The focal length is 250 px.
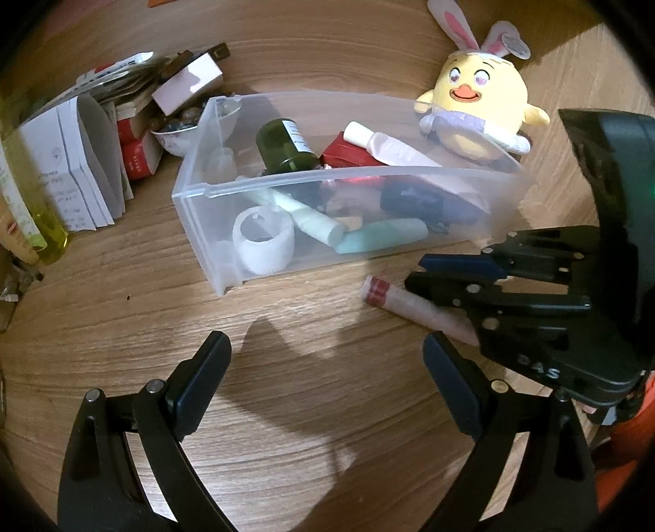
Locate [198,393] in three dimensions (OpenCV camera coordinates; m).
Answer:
(-0.045, 0.045, 0.072)

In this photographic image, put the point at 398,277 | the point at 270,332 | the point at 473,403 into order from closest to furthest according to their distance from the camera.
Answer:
the point at 473,403, the point at 270,332, the point at 398,277

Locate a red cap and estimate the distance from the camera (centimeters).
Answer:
(414, 305), 13.9 centimeters

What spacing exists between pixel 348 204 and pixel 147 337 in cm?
14.2

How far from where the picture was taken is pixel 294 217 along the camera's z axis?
11.8 centimetres

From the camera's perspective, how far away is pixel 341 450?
0.10m

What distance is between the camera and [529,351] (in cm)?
6.8

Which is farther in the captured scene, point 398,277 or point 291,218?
point 398,277

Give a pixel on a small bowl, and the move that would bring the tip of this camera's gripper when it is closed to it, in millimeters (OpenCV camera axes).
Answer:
[179,141], offset (-145, -156, 64)

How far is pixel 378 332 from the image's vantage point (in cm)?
14.0

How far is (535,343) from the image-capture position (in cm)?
6.8

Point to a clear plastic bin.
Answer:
[311, 177]

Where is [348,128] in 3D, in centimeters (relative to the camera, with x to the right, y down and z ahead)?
(1.9, -12.1, 19.9)

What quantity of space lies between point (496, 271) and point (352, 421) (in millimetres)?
115

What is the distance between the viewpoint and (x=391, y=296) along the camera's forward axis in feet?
0.47

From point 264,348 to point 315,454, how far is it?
0.208 feet

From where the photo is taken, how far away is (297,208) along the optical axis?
0.374 ft

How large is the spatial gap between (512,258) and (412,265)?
0.241ft

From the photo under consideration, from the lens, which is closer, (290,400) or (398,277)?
(290,400)

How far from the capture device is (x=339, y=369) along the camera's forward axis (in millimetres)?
125
